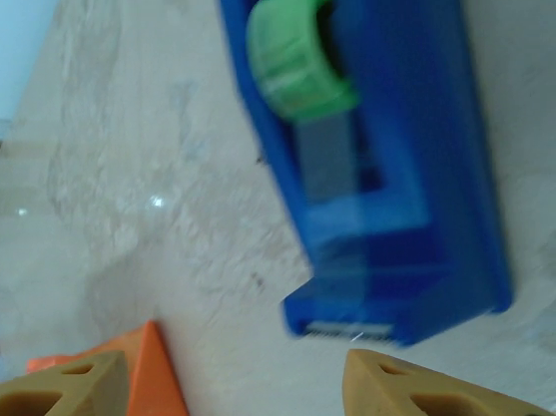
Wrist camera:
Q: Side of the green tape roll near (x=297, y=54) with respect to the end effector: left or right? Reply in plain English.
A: It's right for the green tape roll near (x=297, y=54).
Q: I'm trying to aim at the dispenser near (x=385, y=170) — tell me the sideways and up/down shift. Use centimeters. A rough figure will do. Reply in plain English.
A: Move the gripper 4 cm to the right and 4 cm up.
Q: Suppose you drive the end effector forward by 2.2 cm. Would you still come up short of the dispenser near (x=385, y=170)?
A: yes
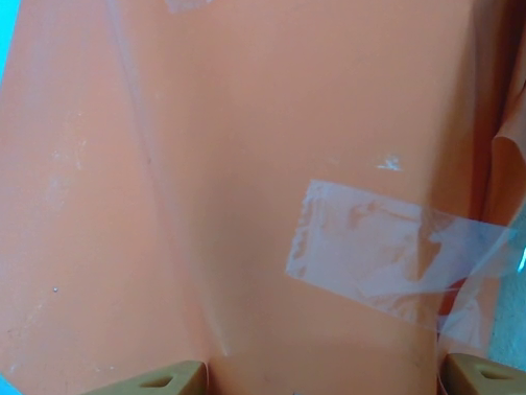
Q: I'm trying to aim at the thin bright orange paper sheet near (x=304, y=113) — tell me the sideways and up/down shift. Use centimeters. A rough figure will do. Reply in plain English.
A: Move the gripper 0 cm to the left and 6 cm up.
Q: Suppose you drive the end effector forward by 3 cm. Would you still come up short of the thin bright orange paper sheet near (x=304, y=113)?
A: no
